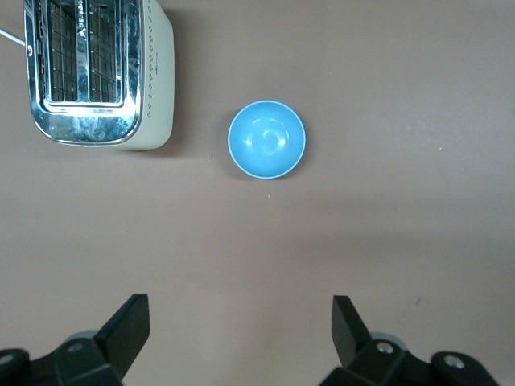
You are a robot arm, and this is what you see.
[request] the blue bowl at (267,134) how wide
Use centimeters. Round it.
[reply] 14 cm
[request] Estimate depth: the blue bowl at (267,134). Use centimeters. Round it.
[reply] 58 cm
